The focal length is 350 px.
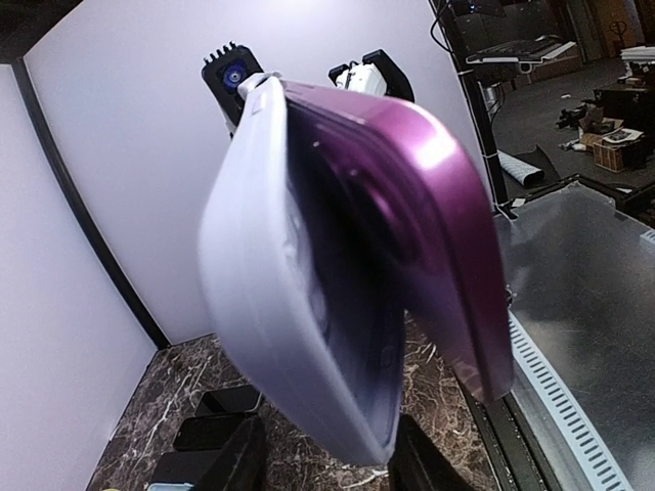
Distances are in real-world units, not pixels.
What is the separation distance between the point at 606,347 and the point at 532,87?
6758mm

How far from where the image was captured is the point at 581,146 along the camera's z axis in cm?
258.8

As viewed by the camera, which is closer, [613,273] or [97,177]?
[613,273]

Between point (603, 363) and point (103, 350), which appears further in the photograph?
point (103, 350)

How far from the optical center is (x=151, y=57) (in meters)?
0.668

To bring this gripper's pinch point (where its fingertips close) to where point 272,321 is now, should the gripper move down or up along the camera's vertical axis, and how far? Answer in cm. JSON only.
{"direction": "up", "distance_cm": 4.4}

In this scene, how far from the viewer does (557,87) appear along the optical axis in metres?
4.669

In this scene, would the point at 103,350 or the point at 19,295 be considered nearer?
the point at 19,295

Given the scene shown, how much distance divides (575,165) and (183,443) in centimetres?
326.7

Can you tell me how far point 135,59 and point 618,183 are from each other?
298.1cm

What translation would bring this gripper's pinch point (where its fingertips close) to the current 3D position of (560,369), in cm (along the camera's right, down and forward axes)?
(31.6, 10.9, 27.6)

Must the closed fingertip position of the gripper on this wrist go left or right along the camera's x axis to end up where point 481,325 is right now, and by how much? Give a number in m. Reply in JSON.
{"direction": "right", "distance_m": 0.023}

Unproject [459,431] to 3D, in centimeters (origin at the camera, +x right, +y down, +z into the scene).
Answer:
(17.3, 22.9, 37.1)

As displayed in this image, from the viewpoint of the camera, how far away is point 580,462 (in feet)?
0.823

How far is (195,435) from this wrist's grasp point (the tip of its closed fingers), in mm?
562

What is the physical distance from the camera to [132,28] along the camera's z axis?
0.635 meters

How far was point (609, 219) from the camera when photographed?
1.850ft

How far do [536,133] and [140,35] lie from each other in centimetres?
405.0

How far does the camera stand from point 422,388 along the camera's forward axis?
46.0 cm

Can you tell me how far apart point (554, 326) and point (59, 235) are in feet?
3.462

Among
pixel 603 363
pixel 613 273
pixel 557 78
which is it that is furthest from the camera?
pixel 557 78

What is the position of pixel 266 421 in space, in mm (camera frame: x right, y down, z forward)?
(-85, 284, 517)

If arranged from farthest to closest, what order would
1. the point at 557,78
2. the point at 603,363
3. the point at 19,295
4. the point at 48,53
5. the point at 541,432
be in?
the point at 557,78 > the point at 48,53 > the point at 19,295 > the point at 603,363 > the point at 541,432

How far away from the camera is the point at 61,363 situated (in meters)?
0.593

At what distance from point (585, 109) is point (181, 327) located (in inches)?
161.59

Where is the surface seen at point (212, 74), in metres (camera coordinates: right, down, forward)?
(-0.068, -0.109, 0.197)

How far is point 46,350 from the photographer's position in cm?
56.7
